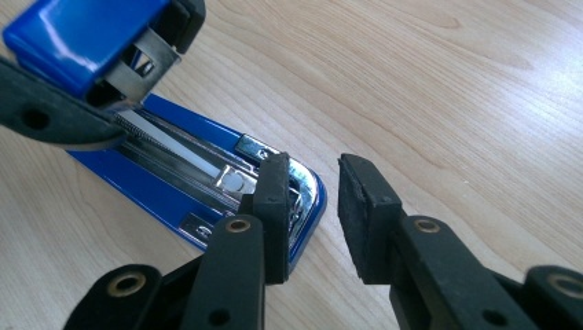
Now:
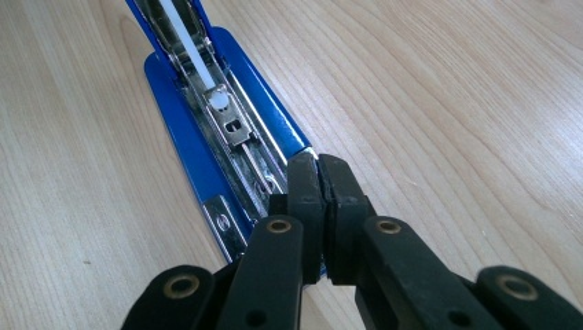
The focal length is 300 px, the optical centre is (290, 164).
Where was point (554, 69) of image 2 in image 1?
[424, 47]
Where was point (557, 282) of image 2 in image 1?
[463, 230]
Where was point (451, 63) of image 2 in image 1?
[336, 61]
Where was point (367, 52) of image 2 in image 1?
[259, 68]
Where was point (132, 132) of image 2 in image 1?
[44, 189]
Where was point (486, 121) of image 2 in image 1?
[375, 104]
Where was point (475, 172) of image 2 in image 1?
[373, 150]
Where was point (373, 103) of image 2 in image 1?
[271, 111]
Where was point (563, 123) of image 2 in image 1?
[441, 90]
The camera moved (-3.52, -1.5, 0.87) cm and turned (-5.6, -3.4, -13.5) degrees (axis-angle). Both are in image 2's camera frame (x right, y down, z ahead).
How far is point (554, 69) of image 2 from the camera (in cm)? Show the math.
In image 1: (424, 47)
Lens distortion: small
With the camera's turn undone = (424, 47) rotated by (5.6, 3.4, 13.5) degrees = (481, 48)
Parallax in x = 481 - 554 = -73 px
Pixels from centre = 481 - 290 = 191 px
Depth = (focal length * move right - pixels from centre * move ahead) / parallax = (300 * (-3.52) - 191 * 0.87) / (-73) = (-1056 - 166.17) / (-73) = -1222.17 / (-73) = 16.7 cm
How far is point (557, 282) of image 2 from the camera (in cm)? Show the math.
In image 1: (463, 230)
Lens distortion: small
With the camera's turn undone = (463, 230) rotated by (5.6, 3.4, 13.5) degrees = (466, 243)
Parallax in x = 466 - 557 = -91 px
Pixels from centre = 466 - 290 = 176 px
Depth = (focal length * move right - pixels from centre * move ahead) / parallax = (300 * (-3.52) - 176 * 0.87) / (-91) = (-1056 - 153.12) / (-91) = -1209.12 / (-91) = 13.3 cm
